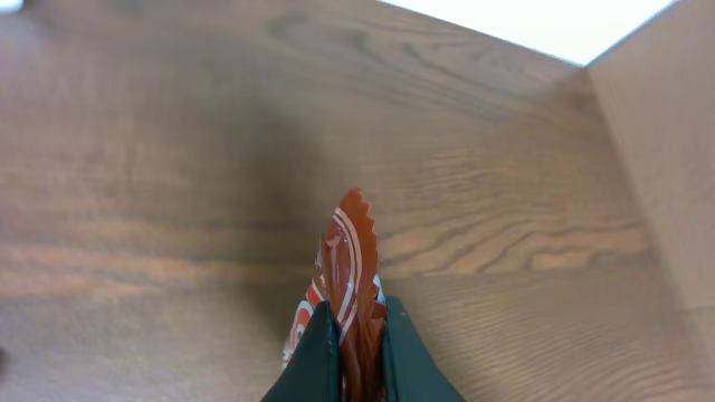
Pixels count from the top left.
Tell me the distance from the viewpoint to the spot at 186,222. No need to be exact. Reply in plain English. From the viewpoint of this photo, the spot at 186,222 is 0.27m away.
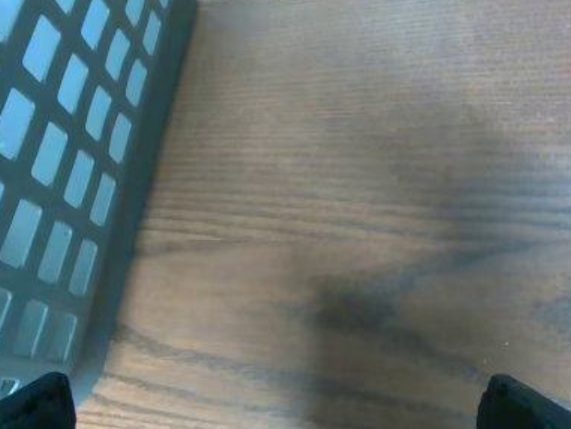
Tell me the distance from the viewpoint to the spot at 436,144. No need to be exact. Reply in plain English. From the viewpoint of this photo, the spot at 436,144 is 0.26m away.
